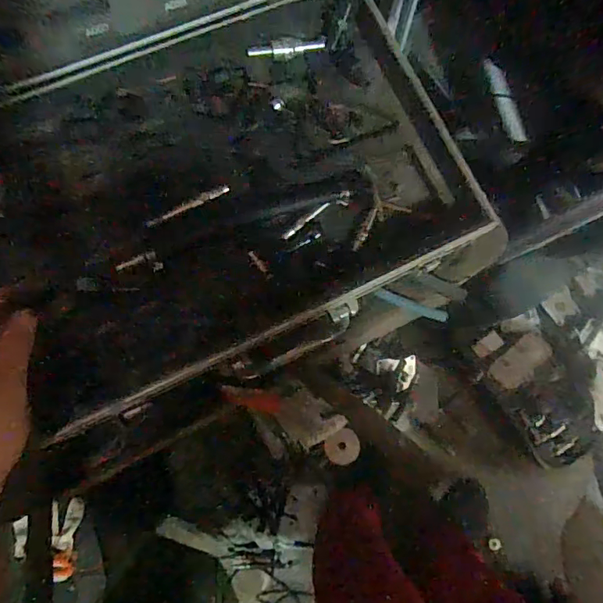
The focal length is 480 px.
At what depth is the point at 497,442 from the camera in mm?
1218

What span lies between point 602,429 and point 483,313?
38.0 centimetres

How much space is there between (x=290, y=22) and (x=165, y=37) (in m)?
0.12

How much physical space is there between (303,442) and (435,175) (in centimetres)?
89.3

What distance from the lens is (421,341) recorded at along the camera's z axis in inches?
48.15

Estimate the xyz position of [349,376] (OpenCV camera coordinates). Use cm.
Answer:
(12.2, 18.9, 122.0)

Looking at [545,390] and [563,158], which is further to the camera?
[545,390]

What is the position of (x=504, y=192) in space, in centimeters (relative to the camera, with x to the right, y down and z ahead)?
(32.7, -17.6, 77.8)

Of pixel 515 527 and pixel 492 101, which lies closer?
pixel 492 101

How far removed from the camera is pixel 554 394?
1201 mm

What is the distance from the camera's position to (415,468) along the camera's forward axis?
125.3 centimetres

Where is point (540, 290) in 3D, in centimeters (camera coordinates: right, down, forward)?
(60.8, -2.7, 122.9)

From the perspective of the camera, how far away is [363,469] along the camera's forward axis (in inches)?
48.75

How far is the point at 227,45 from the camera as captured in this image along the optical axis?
47.5cm

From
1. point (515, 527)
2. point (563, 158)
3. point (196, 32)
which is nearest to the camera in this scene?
point (196, 32)

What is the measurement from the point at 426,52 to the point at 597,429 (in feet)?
3.10

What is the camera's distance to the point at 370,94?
0.50m

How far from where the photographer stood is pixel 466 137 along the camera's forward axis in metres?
0.79

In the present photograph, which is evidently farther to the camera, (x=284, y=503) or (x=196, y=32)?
(x=284, y=503)

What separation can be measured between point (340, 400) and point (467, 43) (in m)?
0.83

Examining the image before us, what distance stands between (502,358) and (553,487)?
0.33 m

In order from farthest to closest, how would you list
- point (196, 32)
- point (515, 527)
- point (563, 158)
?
1. point (515, 527)
2. point (563, 158)
3. point (196, 32)

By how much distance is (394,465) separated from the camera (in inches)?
49.24
